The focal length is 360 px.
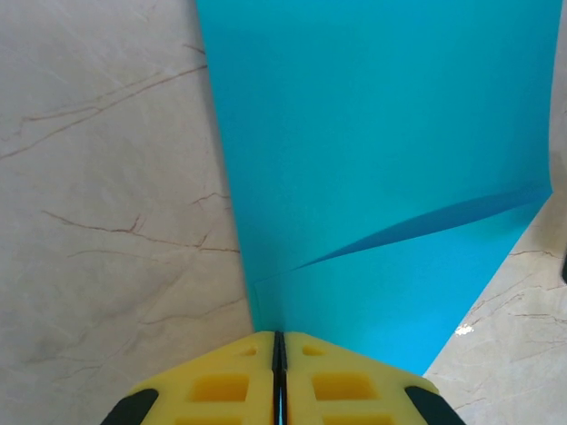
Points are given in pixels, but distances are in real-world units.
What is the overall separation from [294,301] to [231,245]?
0.076ft

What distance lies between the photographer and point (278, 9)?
72 mm

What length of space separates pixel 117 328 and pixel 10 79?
0.053m

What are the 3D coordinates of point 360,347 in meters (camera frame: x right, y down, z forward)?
(0.022, 0.039, 0.103)

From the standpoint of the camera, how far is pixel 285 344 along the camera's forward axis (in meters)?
0.081

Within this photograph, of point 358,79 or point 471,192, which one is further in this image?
point 471,192

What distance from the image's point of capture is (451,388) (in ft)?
0.407

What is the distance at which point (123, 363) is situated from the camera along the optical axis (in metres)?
0.081

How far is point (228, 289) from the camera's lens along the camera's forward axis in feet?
0.279

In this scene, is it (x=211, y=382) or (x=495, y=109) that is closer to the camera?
(x=211, y=382)

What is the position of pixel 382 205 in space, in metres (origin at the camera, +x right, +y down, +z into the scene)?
(0.026, -0.002, 0.093)

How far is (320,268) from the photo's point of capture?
0.299 feet

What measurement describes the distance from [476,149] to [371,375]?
0.224 feet

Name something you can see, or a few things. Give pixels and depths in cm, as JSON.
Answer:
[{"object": "paper", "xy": [382, 160], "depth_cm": 8.9}]

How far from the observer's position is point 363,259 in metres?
0.095

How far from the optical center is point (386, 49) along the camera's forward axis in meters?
0.082

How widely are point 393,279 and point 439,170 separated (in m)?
0.032
